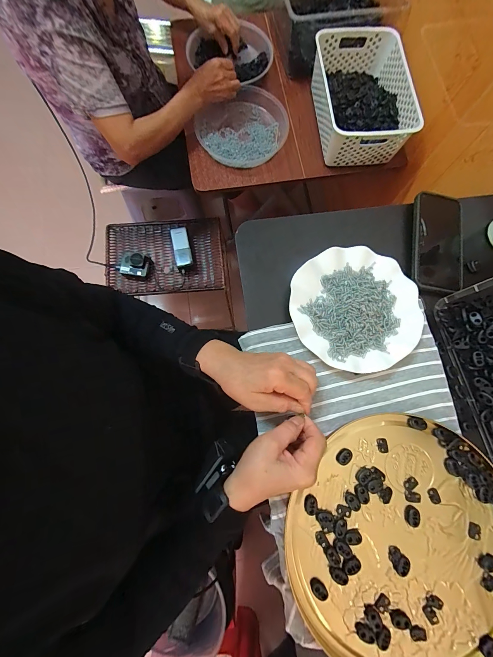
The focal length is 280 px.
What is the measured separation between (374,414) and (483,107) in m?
0.627

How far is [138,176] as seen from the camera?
882 mm

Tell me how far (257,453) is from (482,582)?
0.333 metres

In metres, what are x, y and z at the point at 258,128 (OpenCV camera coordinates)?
(0.033, -0.532, 0.733)

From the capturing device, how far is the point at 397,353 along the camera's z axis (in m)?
0.385

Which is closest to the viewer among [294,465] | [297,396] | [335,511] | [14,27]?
[294,465]

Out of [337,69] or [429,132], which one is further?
[337,69]

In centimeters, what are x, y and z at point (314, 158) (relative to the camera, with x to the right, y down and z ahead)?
(17.9, -44.6, 72.3)

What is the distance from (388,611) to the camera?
328mm

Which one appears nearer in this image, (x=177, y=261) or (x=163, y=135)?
(x=163, y=135)

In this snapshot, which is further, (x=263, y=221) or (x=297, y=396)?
(x=263, y=221)

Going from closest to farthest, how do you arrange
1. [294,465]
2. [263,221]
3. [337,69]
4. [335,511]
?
[294,465] < [335,511] < [263,221] < [337,69]

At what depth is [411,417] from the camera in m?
0.381

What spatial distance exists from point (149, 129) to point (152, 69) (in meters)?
0.248

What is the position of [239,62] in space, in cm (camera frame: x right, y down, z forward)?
(-2.0, -76.1, 78.6)

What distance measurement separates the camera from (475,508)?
357mm

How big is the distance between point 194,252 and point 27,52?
21.34 inches

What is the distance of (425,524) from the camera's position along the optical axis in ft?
1.151

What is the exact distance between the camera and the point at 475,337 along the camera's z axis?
38.2 cm

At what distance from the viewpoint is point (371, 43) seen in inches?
28.04

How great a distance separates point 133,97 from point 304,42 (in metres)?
0.470

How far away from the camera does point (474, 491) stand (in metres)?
0.360

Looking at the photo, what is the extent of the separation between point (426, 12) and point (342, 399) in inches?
37.42
